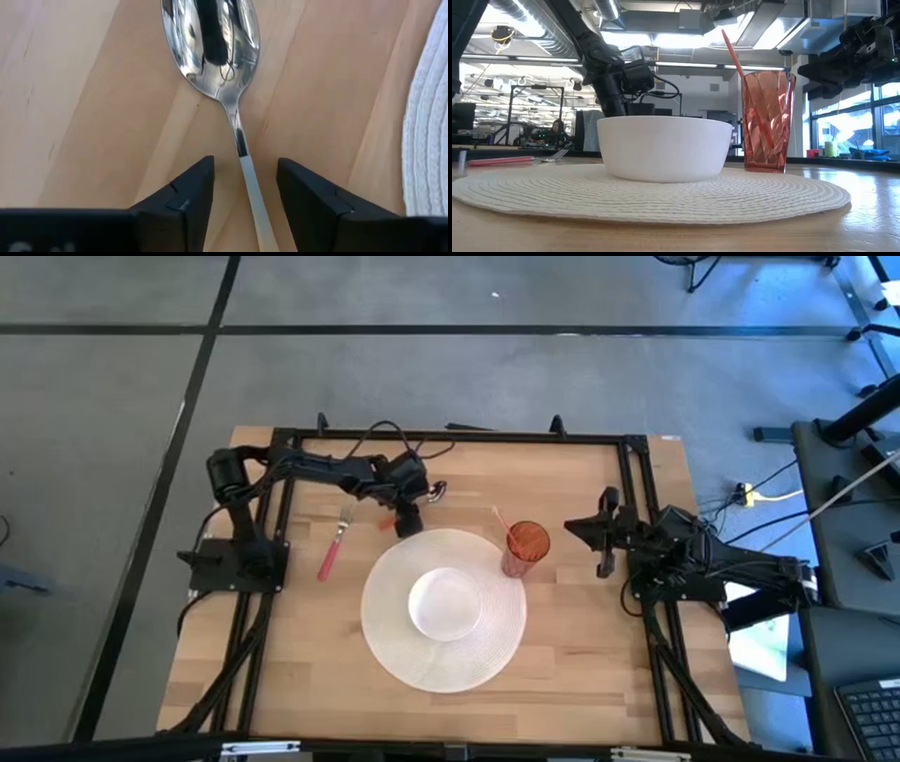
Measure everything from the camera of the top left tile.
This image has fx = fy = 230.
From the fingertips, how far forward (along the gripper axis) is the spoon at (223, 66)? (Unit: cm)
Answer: 1.3 centimeters from the fingertips.
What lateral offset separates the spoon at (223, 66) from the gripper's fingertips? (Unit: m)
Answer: For the spoon at (223, 66): 0.011 meters left.
